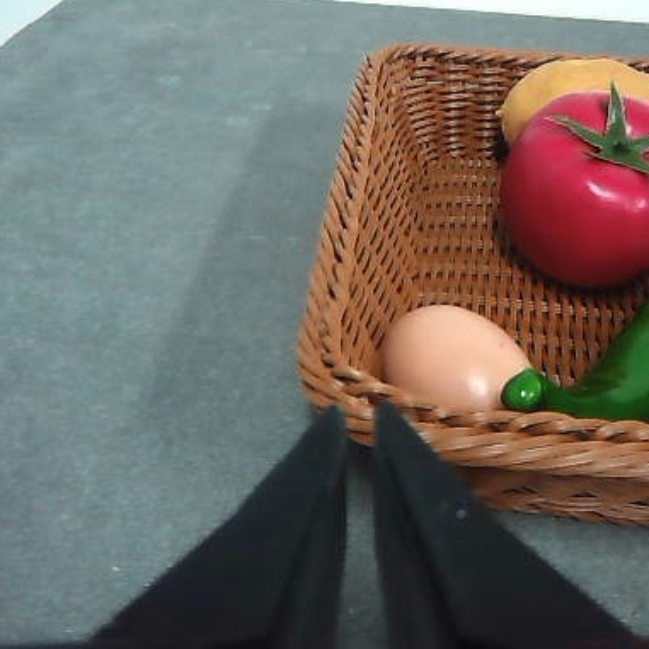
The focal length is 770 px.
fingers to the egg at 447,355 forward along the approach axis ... 0.113 meters.
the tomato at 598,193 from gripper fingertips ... 0.200 meters.
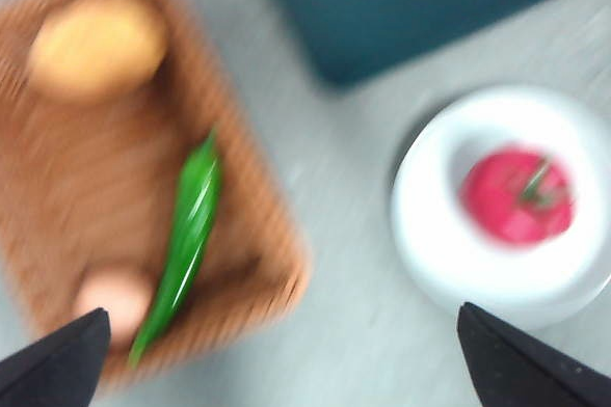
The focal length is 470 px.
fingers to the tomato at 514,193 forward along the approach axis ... 0.214 meters.
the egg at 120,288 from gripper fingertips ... 0.262 meters.
